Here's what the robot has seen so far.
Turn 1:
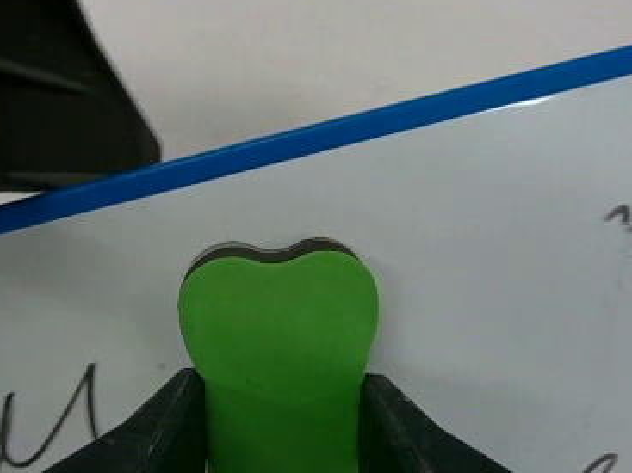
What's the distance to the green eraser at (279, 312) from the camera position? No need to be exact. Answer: 134 millimeters
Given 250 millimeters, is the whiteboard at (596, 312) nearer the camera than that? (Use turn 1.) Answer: yes
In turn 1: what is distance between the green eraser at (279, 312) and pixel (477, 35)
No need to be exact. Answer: 235 millimeters
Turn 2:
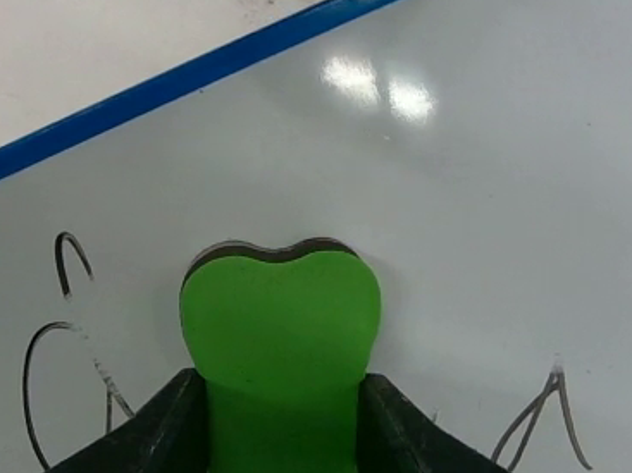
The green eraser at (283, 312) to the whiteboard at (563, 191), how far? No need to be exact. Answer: 76 millimeters
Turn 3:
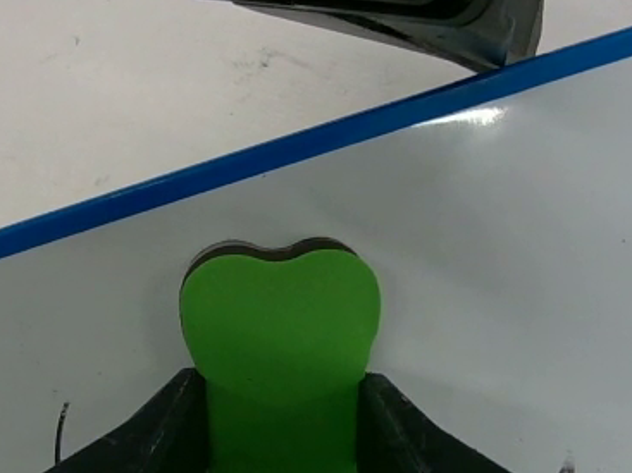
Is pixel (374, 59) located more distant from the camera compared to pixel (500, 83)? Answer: yes
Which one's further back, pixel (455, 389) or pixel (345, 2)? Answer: pixel (455, 389)
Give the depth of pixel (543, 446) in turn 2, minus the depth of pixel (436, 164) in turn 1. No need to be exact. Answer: 45 millimeters
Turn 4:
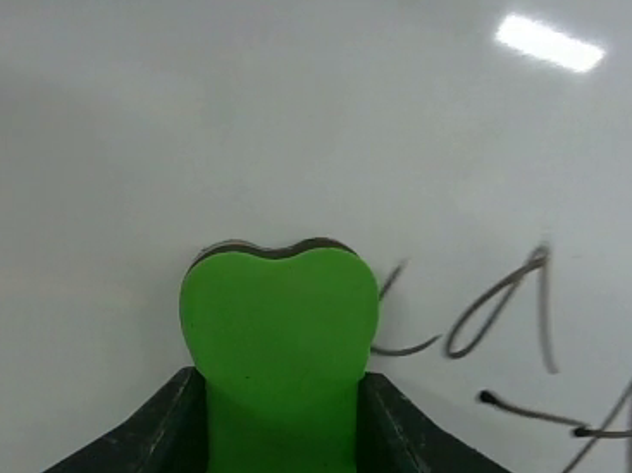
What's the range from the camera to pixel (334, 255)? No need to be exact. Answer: 134 millimeters
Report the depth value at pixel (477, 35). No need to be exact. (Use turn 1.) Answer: 326 millimeters
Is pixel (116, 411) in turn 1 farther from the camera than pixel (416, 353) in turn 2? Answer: no
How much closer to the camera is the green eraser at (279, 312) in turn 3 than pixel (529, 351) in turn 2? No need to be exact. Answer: 43 millimeters
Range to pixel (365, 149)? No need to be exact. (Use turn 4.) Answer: 145 millimeters
